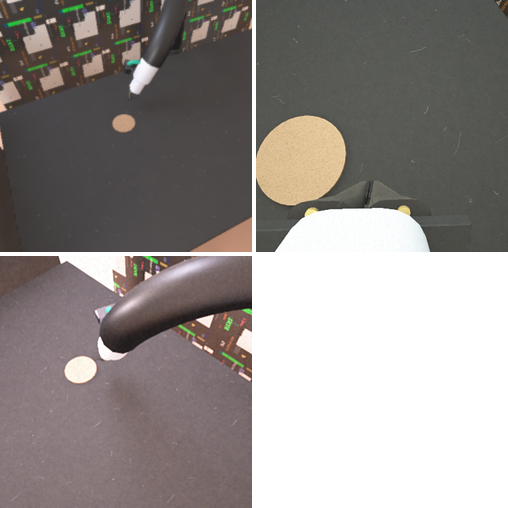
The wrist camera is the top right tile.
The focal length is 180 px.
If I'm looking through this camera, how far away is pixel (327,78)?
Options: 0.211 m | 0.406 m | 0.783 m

0.211 m

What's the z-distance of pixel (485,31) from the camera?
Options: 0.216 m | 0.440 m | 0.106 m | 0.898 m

0.216 m

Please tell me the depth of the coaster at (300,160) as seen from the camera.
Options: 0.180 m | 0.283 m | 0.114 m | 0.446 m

0.180 m

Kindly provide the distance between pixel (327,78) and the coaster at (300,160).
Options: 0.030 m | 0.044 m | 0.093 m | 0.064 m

0.093 m

